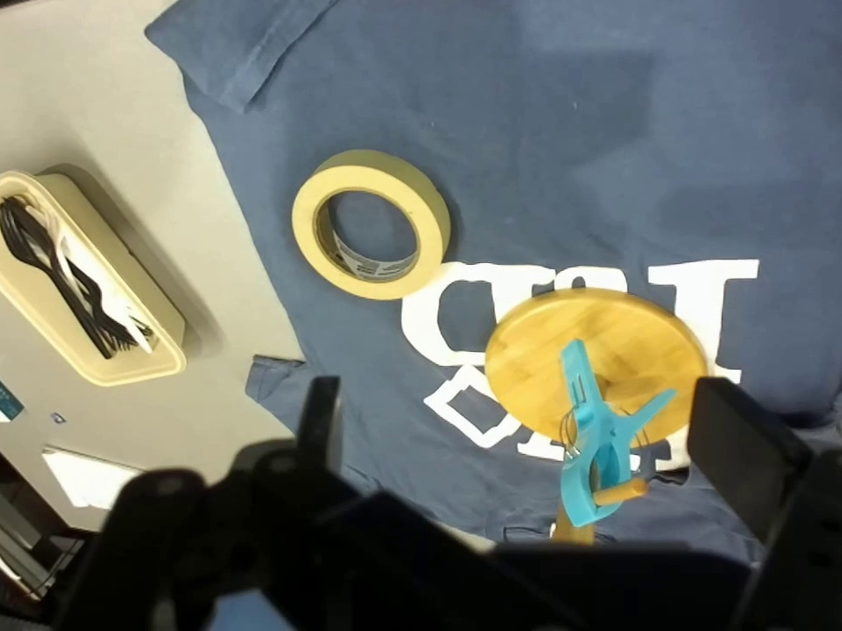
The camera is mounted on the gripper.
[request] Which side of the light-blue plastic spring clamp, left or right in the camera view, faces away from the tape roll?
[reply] Right.
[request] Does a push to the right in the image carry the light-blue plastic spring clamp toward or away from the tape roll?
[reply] Away from.
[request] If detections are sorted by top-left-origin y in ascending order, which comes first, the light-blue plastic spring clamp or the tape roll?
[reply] The tape roll.
